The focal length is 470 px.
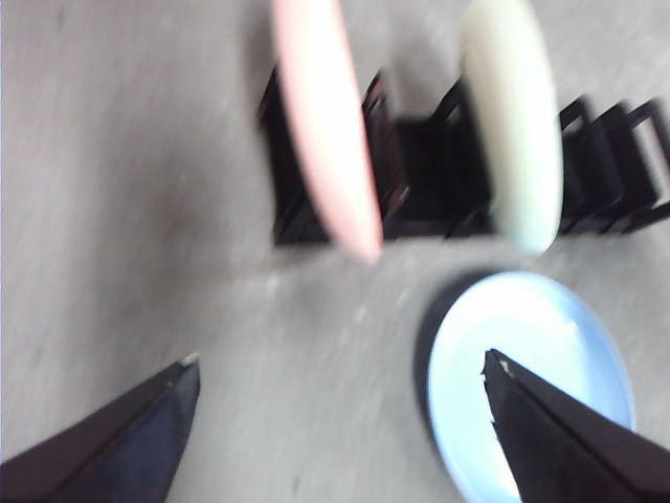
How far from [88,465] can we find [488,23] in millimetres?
320

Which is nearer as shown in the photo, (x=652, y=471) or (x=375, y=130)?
(x=652, y=471)

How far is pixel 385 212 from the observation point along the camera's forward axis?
1.204 feet

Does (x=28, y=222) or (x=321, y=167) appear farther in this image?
(x=28, y=222)

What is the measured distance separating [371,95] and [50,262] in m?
0.260

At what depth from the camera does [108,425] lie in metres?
0.087

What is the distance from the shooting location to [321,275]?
37.4 cm

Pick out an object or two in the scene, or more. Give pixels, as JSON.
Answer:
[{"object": "blue plate", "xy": [534, 367]}]

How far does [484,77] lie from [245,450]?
289mm

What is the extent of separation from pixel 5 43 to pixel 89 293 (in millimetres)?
198

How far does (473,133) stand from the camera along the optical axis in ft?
1.212

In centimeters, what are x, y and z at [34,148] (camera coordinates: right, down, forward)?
(-21.1, -7.1, 32.6)

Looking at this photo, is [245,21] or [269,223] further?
[245,21]

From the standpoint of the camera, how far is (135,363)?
0.306 meters

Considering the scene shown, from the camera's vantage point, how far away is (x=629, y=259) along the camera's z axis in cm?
51.1

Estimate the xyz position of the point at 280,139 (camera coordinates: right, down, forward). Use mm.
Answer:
(-47, -85, 359)

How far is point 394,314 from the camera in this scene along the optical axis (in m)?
0.387

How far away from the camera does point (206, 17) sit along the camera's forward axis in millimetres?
414
